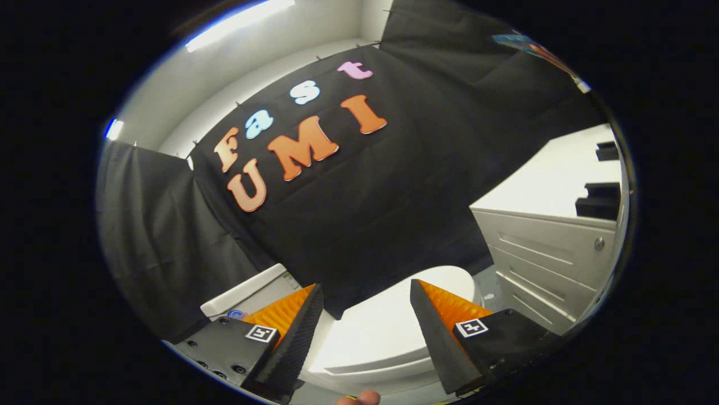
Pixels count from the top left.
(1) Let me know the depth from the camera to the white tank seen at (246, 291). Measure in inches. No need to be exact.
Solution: Maybe 15 inches.
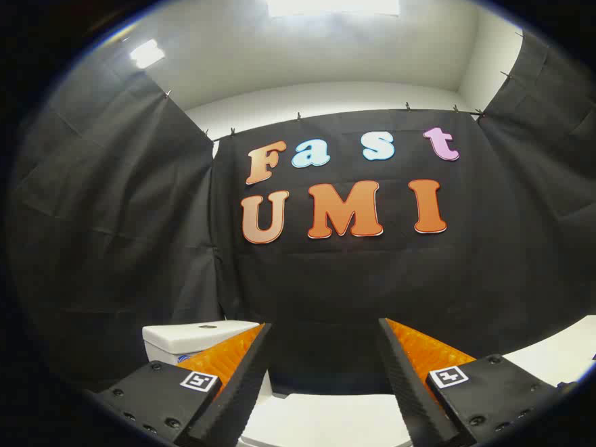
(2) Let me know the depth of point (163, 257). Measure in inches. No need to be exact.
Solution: Maybe 40 inches.
